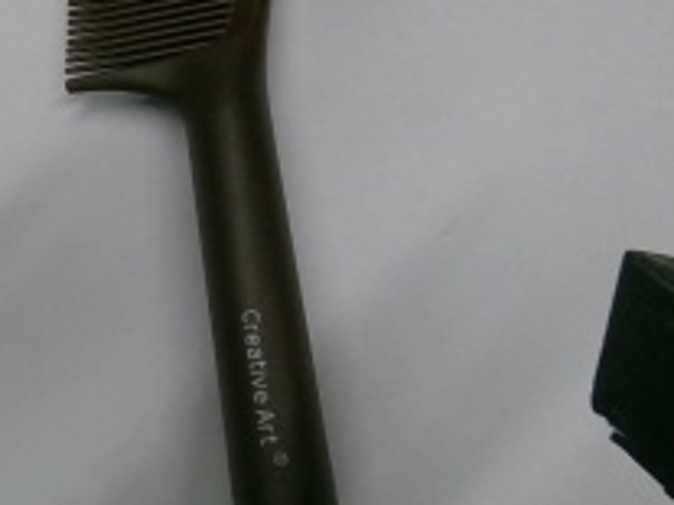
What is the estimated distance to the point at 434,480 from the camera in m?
0.15

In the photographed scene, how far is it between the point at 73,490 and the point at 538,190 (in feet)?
0.39

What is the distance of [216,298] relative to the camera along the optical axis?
0.14 m

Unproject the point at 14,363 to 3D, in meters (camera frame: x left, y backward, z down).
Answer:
(0.068, -0.140, 0.024)

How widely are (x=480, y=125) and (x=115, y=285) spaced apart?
0.295 ft

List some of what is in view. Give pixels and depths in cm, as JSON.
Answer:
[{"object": "comb", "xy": [262, 320], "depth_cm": 13.7}]

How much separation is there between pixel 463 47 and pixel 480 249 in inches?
1.96

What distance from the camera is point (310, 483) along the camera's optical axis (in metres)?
0.13

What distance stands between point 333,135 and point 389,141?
0.01 meters

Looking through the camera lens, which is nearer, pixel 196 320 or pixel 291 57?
pixel 196 320

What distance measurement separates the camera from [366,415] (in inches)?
5.83

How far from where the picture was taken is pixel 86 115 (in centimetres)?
15.9

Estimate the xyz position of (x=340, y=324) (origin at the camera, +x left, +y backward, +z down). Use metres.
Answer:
(0.000, -0.153, 0.015)

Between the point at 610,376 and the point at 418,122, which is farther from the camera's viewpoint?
the point at 418,122

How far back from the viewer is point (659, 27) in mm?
184

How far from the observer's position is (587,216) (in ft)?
0.55

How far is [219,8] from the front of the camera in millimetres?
159
